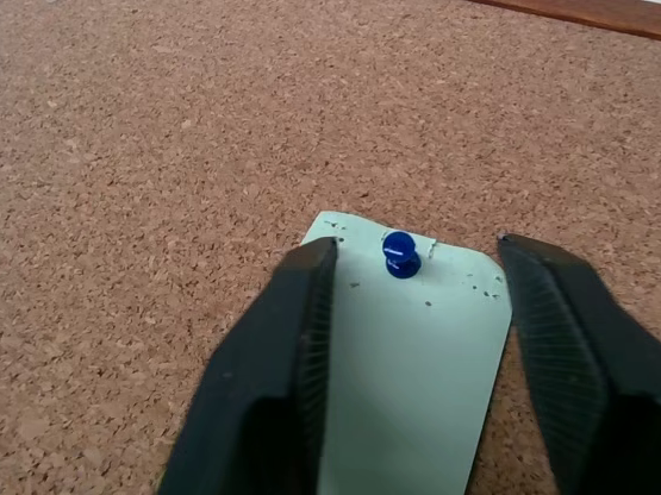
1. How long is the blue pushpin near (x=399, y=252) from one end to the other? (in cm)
about 1.1 centimeters
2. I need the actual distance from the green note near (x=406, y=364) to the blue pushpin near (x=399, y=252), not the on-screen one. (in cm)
about 2.5 centimeters
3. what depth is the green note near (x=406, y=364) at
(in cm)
about 9.5 centimeters
